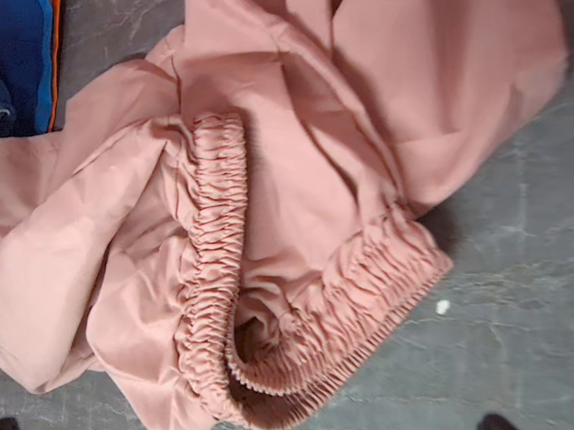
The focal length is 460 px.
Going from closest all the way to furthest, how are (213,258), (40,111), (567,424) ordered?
(567,424), (213,258), (40,111)

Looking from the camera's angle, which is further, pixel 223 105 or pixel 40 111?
pixel 40 111

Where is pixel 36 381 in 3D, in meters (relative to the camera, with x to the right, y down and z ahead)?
(-0.192, 0.119, 0.342)

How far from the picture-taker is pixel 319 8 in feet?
0.914

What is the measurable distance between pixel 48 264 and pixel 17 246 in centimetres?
2.5

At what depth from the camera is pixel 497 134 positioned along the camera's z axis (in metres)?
0.233

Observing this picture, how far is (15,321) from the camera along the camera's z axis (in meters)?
0.308

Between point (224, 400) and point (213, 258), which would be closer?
point (224, 400)

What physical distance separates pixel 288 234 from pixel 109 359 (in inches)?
5.38

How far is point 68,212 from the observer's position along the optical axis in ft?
0.840

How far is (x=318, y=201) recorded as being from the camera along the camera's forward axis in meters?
0.261

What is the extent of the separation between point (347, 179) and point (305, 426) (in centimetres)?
14.3

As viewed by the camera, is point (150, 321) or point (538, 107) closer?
point (538, 107)

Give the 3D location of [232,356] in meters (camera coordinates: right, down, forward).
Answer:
(-0.030, 0.070, 0.250)

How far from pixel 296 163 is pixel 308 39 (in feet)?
0.247

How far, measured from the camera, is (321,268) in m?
0.268

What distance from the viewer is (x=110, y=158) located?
248mm

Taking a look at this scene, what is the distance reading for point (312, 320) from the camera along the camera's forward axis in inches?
10.43

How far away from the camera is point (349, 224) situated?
252 millimetres

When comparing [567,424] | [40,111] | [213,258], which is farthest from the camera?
[40,111]

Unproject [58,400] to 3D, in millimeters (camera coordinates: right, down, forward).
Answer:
(-200, 151, 393)

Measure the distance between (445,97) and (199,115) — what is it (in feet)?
0.470

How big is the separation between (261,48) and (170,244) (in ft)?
0.432
